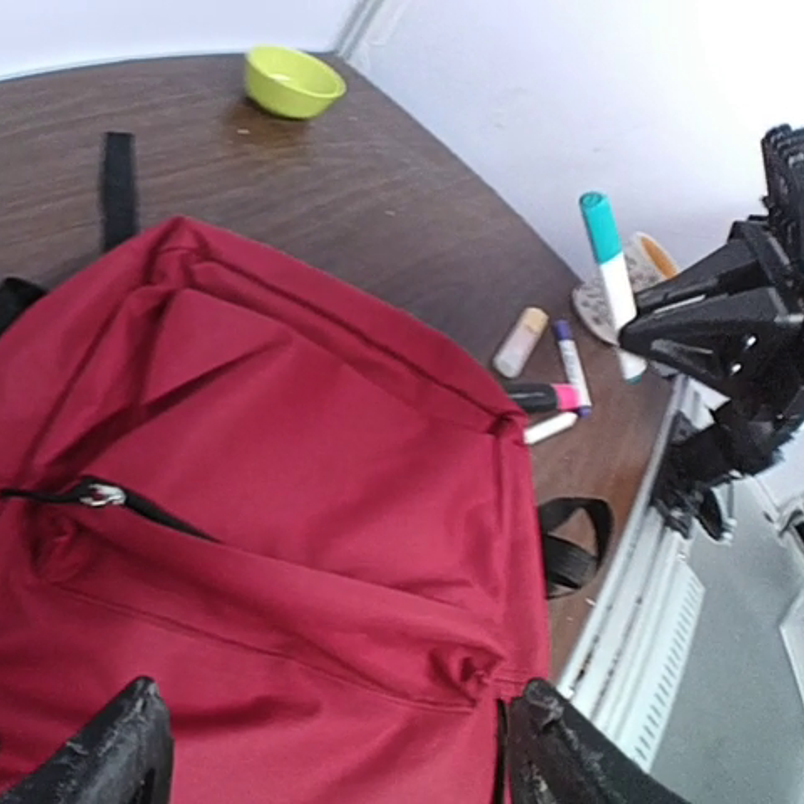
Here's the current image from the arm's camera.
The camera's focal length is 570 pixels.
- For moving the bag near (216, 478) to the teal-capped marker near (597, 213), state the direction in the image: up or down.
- up
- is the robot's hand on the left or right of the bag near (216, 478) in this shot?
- right
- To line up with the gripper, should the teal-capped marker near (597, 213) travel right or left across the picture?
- left
